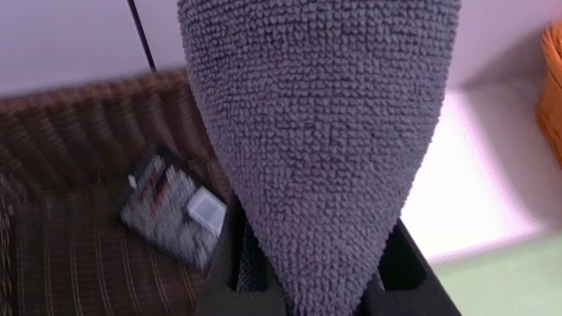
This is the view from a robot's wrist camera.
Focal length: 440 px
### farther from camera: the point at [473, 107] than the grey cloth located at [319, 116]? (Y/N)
Y

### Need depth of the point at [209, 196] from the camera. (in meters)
Maybe 0.324 m.

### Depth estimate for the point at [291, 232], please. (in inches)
3.0 in or so.

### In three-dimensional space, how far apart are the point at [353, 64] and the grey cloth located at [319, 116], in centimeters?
Just about 1.0 cm.

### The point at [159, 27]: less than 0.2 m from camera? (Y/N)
N

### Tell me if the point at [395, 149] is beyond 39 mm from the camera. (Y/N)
Y

